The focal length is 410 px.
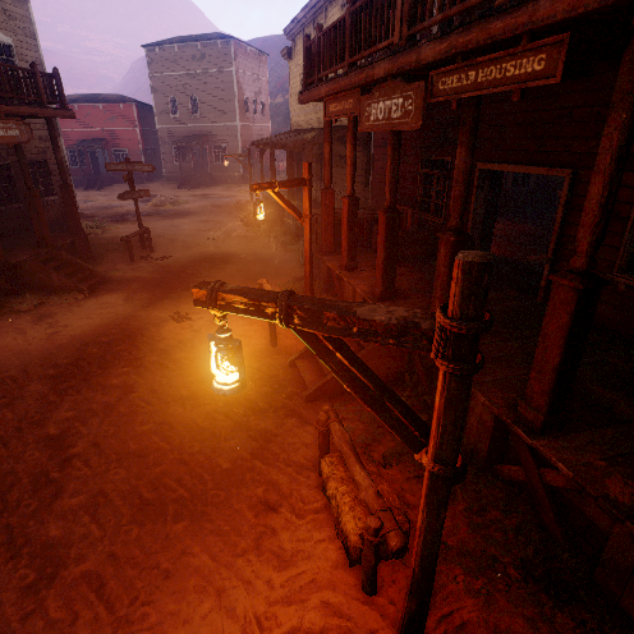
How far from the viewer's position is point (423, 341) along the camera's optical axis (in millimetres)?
1976

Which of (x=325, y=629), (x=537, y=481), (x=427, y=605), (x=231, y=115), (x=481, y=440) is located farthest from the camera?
(x=231, y=115)

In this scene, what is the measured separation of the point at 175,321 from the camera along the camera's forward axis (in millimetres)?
9473

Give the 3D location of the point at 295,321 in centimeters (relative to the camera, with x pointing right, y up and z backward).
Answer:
(-12, -3, -225)

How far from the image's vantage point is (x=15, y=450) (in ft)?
18.0

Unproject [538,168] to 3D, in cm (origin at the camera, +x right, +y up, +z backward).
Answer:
(385, 259, -739)

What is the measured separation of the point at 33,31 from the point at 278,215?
462 inches

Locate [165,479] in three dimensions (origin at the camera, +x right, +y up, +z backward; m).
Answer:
(-1.92, -2.06, -5.04)

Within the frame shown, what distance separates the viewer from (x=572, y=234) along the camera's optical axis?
7035 millimetres

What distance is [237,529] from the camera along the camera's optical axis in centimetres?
441

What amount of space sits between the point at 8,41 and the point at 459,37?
1722cm

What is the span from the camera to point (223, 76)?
33859 millimetres

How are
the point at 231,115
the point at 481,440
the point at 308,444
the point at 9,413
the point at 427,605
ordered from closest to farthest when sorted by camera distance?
1. the point at 427,605
2. the point at 481,440
3. the point at 308,444
4. the point at 9,413
5. the point at 231,115

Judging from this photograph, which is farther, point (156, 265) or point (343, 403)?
point (156, 265)

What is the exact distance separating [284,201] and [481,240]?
15.5ft

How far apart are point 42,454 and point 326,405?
402cm

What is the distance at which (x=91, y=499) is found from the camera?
476 cm

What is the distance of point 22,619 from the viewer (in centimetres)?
352

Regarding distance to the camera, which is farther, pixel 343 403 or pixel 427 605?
pixel 343 403

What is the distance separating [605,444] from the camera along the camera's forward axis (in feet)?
13.9

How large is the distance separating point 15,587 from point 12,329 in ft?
23.7

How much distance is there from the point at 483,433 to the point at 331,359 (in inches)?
139

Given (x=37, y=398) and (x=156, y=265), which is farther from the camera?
(x=156, y=265)
